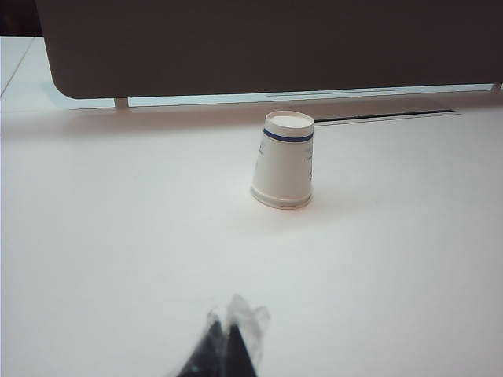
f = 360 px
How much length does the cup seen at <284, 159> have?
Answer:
About 11.1 centimeters
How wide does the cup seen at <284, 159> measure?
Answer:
About 6.2 centimeters
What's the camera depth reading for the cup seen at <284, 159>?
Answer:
About 38.7 centimeters
